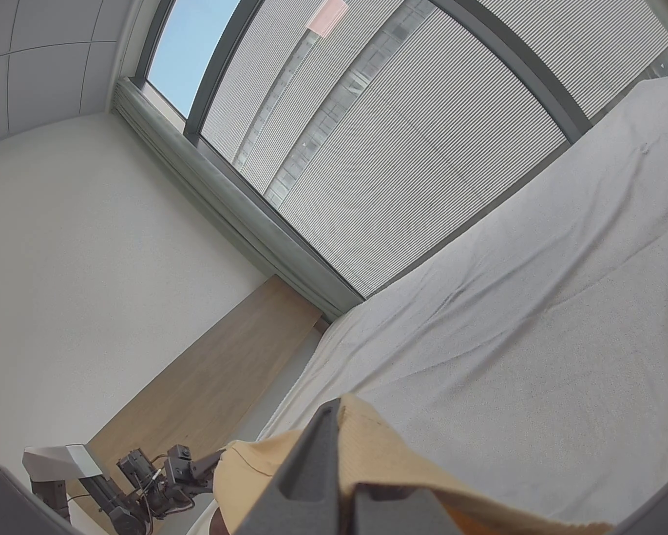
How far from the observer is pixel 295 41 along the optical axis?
101.7 centimetres

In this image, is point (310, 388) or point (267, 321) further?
point (267, 321)

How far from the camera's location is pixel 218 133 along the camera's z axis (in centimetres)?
146.7

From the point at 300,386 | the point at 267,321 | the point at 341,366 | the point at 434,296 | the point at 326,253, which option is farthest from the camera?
the point at 326,253

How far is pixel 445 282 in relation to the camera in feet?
2.522

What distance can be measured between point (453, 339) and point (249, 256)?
1.355m

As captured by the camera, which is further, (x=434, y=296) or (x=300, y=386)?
(x=300, y=386)

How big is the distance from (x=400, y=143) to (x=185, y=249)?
4.218 ft

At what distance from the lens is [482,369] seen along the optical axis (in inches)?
14.78

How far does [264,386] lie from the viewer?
1105mm

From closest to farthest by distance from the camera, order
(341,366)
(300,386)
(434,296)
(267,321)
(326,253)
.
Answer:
(434,296), (341,366), (300,386), (267,321), (326,253)

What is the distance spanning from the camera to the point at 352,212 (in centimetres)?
133.8

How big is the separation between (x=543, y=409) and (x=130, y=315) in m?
1.410

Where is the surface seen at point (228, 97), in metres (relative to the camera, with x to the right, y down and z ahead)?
(-0.656, -1.038, 1.314)

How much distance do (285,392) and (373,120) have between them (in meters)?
1.398

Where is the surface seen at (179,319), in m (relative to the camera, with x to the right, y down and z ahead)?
(-0.759, 0.252, 1.111)

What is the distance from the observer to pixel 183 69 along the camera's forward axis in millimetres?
1332

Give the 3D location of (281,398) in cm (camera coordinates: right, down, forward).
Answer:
(-26.3, 64.8, 115.7)

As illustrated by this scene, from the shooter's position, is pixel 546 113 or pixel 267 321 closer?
pixel 546 113

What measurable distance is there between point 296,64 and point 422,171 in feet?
2.789

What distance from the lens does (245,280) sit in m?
1.494

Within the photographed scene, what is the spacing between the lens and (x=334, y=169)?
4.194 feet

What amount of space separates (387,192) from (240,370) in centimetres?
111.0
